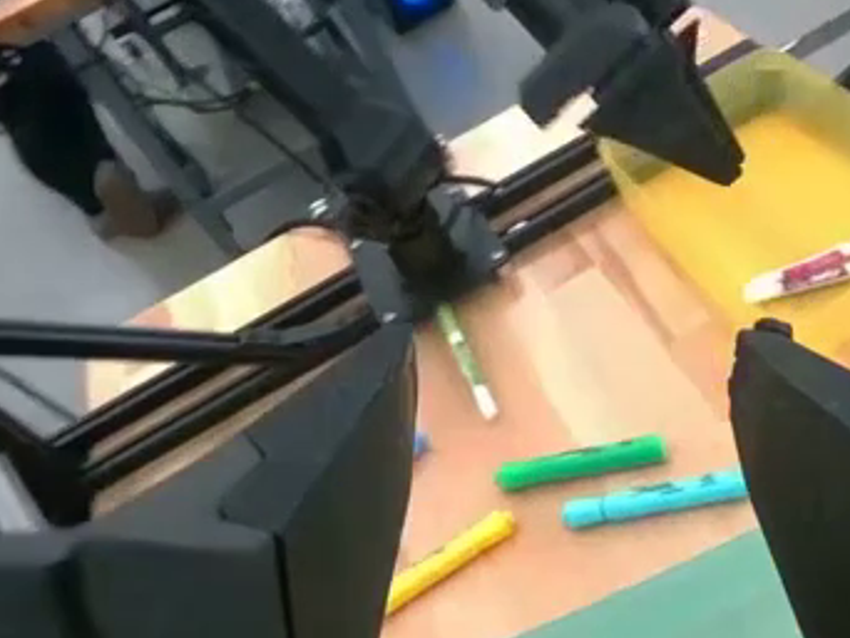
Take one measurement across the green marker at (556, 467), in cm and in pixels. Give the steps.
Actual span: about 11.9 cm
Edge pixels: (495, 479), (664, 447)
Apparent span = sqrt((664 - 495)^2 + (479 - 447)^2) = 172 px
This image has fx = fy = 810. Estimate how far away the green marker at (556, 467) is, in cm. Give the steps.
Depth = focal length * actual span / apparent span = 810 * 11.9 / 172 = 56.0 cm
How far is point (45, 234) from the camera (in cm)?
238.3
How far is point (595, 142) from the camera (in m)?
0.766
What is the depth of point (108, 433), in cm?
70.1
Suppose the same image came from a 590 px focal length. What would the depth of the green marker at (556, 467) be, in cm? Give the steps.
Depth = focal length * actual span / apparent span = 590 * 11.9 / 172 = 40.8 cm
